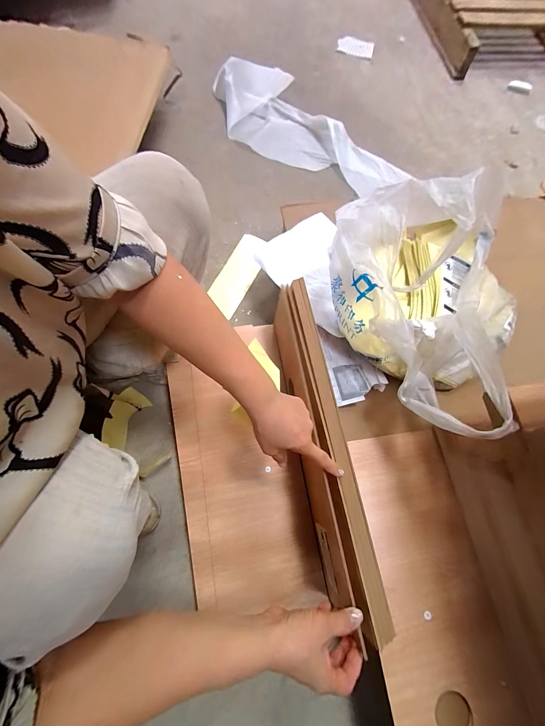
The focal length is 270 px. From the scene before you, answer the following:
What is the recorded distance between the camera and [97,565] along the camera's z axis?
0.191 meters

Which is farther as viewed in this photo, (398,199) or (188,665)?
(398,199)

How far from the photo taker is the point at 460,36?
3.650ft

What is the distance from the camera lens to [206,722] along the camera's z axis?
42.6cm

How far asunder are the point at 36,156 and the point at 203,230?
21.2cm

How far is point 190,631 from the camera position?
0.857 feet

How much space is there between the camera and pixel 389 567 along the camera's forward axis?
1.319ft

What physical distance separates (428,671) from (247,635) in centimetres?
29.7

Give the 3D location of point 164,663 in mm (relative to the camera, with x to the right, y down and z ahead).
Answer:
(-95, 267, 237)

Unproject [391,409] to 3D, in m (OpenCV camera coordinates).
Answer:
(0.220, 0.087, 0.490)

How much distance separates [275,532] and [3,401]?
457mm

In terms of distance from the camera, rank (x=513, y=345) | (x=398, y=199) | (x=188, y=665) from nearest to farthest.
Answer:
(x=188, y=665), (x=398, y=199), (x=513, y=345)

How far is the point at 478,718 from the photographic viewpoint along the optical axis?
0.350 m

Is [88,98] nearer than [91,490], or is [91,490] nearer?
[91,490]

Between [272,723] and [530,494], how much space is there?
0.533 meters

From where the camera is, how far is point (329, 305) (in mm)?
548

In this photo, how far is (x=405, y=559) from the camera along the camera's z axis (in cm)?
40.9

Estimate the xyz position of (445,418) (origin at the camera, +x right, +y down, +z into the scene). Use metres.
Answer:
(0.228, 0.074, 0.348)

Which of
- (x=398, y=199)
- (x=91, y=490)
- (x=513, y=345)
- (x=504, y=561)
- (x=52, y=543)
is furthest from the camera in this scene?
(x=513, y=345)

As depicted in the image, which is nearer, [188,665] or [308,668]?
[188,665]

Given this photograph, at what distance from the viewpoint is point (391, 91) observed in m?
1.088

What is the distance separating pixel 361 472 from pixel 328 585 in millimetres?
197

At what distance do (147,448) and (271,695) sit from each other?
1.552ft
